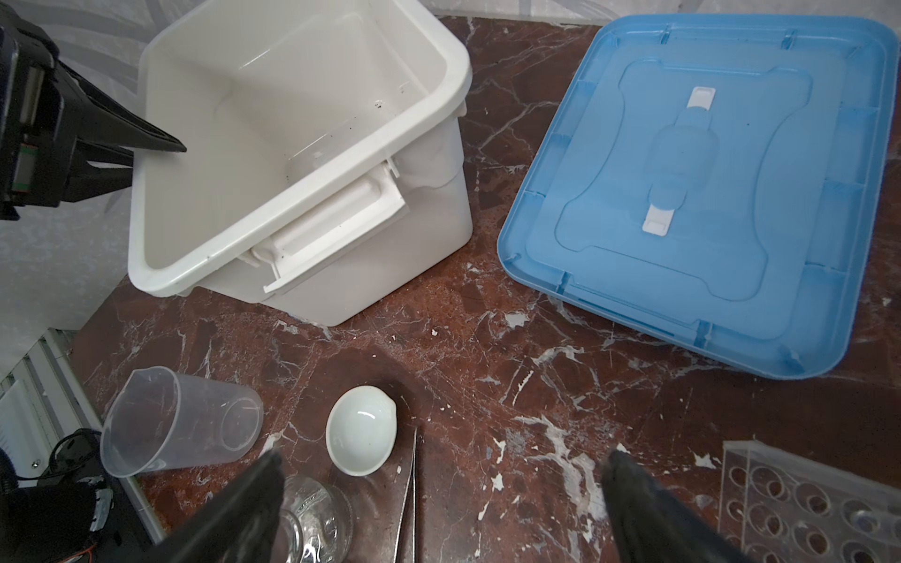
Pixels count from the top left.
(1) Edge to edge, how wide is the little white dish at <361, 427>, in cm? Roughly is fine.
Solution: Somewhere near 6 cm.
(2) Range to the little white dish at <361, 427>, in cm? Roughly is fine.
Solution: I'd estimate 28 cm.
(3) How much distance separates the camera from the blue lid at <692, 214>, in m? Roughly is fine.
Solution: The depth is 0.27 m.
